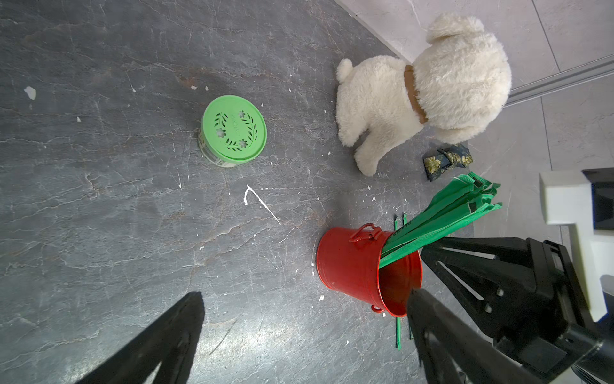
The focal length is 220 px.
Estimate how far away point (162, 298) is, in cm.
21.6
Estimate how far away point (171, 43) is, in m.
0.245
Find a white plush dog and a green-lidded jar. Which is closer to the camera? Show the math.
White plush dog: at (452, 91), depth ≈ 27.3 cm
Green-lidded jar: at (233, 127), depth ≈ 22.5 cm
Depths: 22.5 < 27.3
Closer: green-lidded jar
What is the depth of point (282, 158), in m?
0.311
